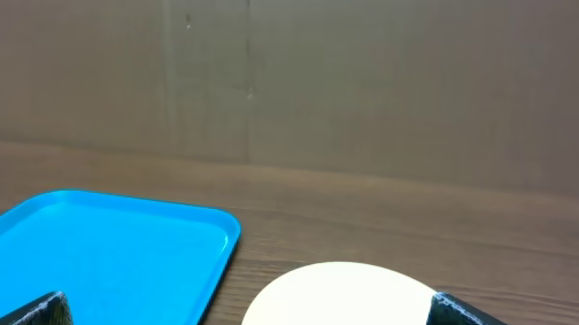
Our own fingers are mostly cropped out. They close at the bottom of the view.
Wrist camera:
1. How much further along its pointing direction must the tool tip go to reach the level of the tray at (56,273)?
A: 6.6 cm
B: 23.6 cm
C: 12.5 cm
B
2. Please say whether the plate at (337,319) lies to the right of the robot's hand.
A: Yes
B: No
A
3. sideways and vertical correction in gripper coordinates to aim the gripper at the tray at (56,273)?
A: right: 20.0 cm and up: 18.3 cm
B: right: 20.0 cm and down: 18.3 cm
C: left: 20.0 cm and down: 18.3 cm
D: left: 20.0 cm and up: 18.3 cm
C
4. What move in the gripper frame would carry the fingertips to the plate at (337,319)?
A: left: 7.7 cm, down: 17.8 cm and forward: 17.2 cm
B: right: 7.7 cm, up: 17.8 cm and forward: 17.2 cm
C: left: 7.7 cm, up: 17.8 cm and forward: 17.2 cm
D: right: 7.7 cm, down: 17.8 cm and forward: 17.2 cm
D
